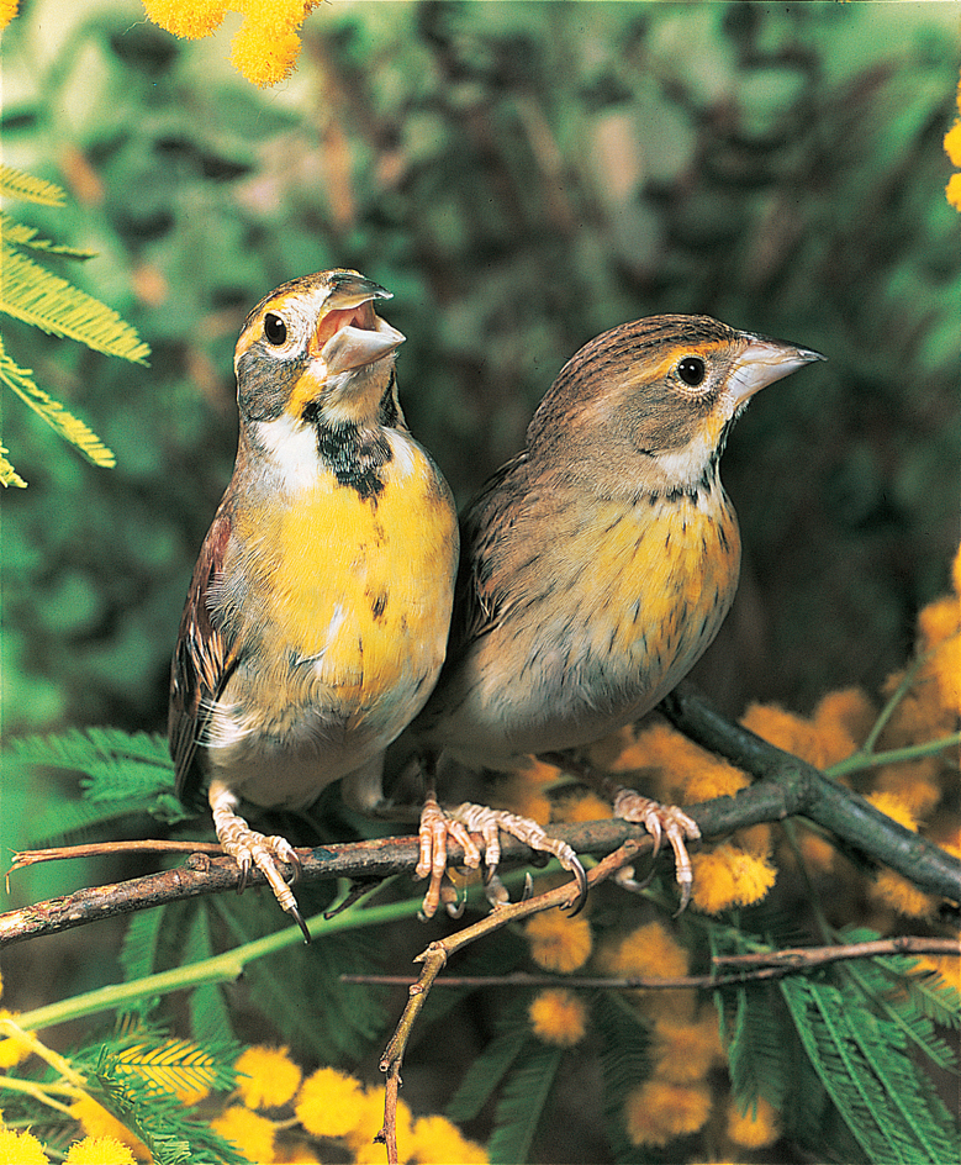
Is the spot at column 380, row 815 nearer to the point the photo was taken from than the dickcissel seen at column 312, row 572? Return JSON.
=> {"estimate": false}
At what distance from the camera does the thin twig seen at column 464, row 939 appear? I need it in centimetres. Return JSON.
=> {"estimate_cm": 27}
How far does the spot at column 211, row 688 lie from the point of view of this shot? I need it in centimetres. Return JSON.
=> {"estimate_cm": 31}
